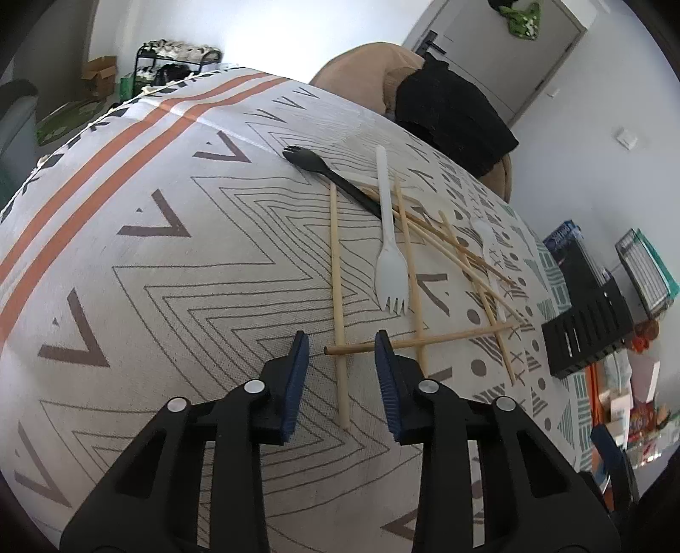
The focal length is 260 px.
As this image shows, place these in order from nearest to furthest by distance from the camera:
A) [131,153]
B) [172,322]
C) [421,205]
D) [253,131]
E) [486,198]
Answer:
1. [172,322]
2. [131,153]
3. [253,131]
4. [421,205]
5. [486,198]

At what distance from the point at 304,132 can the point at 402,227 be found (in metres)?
0.139

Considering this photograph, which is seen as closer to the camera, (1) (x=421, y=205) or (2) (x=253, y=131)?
(2) (x=253, y=131)

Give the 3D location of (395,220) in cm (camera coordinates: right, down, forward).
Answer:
(4.9, -4.5, 22.1)

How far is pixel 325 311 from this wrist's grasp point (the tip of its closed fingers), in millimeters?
20

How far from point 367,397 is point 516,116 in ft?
6.312

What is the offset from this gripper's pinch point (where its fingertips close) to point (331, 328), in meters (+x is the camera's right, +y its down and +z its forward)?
(-0.004, -0.005, 0.008)

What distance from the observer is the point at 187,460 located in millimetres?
47

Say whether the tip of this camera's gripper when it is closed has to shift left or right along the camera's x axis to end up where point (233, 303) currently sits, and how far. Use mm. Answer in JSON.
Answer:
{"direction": "left", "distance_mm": 52}

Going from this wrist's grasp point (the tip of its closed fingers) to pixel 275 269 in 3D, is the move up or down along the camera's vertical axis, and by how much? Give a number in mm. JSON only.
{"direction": "up", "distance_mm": 36}

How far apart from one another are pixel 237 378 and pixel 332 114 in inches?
13.37

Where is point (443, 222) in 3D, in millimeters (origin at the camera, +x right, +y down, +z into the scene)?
(109, -53, 257)

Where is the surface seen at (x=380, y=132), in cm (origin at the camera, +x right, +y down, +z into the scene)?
(5.9, -20.2, 33.9)

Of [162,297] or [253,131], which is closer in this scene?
[162,297]

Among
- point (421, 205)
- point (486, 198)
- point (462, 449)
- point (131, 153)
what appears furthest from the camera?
point (486, 198)

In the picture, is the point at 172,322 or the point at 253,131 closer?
the point at 172,322

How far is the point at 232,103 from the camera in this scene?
0.226 meters

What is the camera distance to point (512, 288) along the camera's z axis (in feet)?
0.869

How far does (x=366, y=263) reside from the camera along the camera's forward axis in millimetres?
177

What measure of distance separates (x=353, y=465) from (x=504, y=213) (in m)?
0.491

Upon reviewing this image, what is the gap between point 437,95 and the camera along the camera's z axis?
41.3cm

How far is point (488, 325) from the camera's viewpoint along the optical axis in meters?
0.206

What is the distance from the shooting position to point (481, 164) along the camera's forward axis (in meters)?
0.488

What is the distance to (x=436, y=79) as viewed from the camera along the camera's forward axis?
1.316 ft

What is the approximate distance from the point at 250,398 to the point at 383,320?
0.102 meters

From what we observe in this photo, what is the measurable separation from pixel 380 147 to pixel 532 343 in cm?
27.5

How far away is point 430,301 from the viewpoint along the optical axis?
7.33 inches
